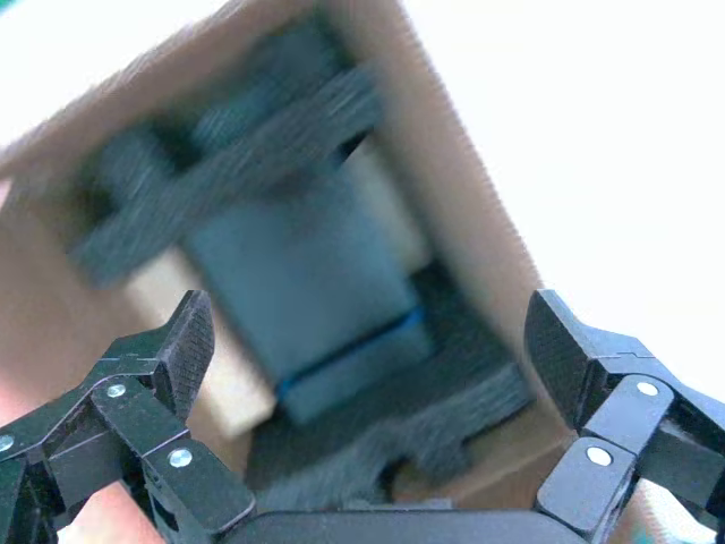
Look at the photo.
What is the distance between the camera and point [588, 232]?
47.9 cm.
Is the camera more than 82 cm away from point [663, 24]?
nope
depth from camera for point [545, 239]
Depth: 47.1 cm.
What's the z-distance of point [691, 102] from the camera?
It's 45.7 cm away.
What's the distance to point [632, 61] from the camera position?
It's about 43.7 cm away.
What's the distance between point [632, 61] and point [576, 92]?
About 5.3 cm.
